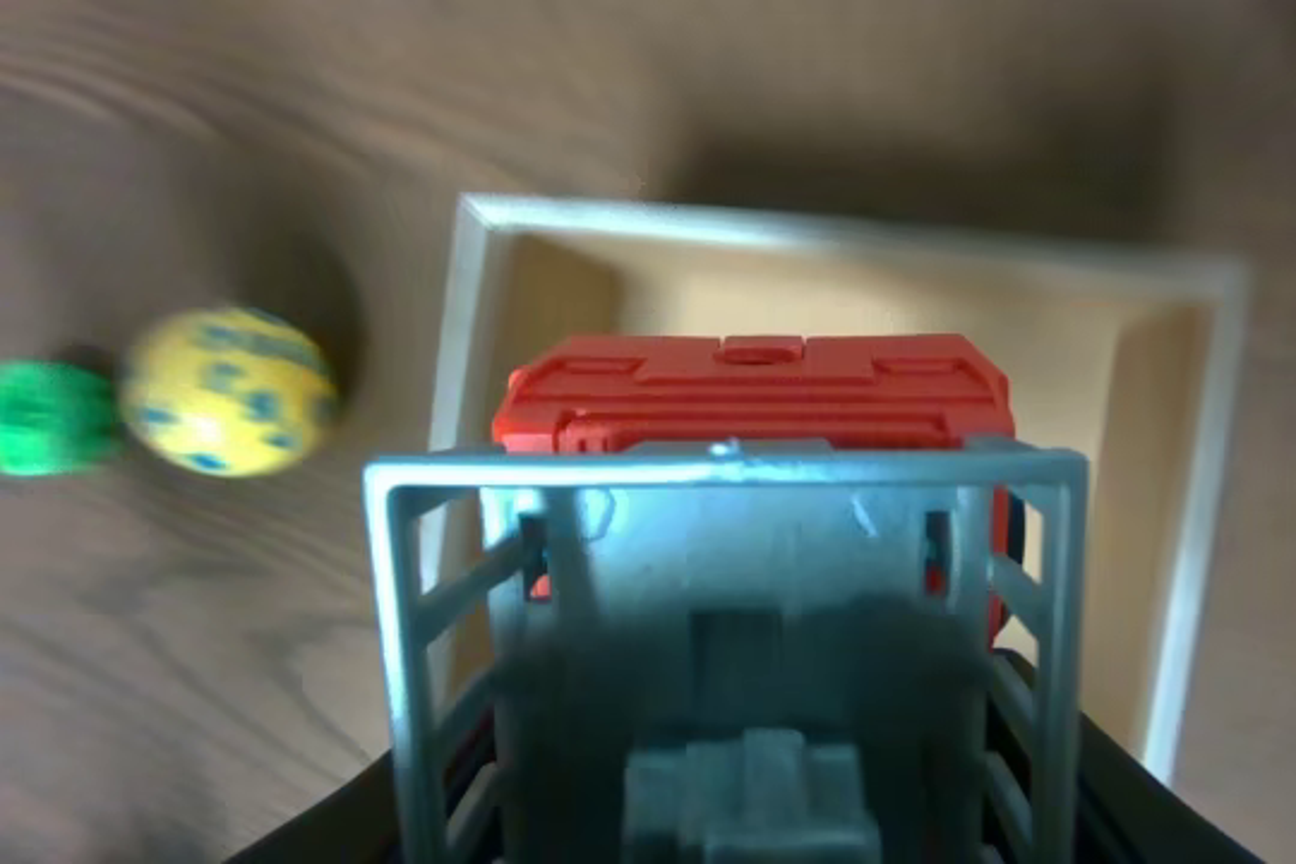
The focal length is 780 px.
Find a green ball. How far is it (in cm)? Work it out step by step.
Position in the image: (56, 416)
Edge pixels: (57, 363), (57, 474)
Size in the image = 474 - 363 = 111 px
Actual size ~ 4.9 cm
Depth = focal length * actual size / size in the image = 780 * 4.9 / 111 = 34.4 cm
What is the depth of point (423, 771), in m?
0.057
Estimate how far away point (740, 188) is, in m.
0.292
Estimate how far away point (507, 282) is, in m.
0.209
